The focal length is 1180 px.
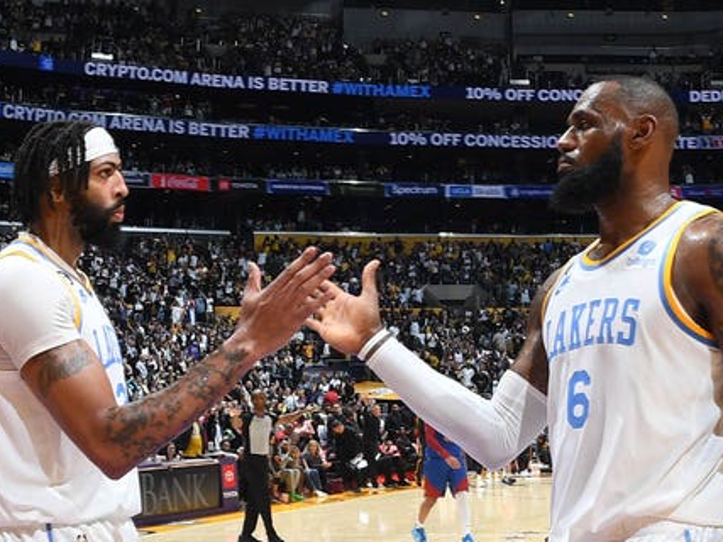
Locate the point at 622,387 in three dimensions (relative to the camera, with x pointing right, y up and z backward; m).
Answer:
(0.70, -0.31, -3.20)

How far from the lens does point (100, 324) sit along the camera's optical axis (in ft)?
11.2

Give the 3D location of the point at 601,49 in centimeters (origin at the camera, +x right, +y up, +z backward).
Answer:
(1107, 1018, -5472)

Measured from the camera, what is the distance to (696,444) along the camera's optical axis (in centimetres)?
315

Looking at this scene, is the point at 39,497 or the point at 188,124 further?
the point at 188,124

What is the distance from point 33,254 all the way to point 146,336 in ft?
91.0

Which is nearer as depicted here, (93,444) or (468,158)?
(93,444)

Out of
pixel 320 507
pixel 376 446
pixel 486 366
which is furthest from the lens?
pixel 486 366

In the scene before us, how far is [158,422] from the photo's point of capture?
3077 millimetres

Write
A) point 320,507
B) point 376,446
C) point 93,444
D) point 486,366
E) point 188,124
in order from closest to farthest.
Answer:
point 93,444 → point 320,507 → point 376,446 → point 486,366 → point 188,124

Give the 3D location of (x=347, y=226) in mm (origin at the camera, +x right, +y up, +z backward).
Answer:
(-574, 1894, -49846)

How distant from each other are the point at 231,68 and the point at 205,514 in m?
33.1

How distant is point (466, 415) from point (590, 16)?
53736 mm

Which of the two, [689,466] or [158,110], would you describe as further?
[158,110]

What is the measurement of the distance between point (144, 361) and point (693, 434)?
2437cm

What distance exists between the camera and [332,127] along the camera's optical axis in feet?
160

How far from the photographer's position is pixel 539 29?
181ft

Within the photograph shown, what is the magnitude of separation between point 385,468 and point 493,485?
233cm

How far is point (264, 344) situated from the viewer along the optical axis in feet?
10.4

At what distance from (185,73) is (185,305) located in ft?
48.8

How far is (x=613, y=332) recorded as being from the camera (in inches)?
127

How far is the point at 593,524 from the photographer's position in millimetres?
3174

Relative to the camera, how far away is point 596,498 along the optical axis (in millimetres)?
3176
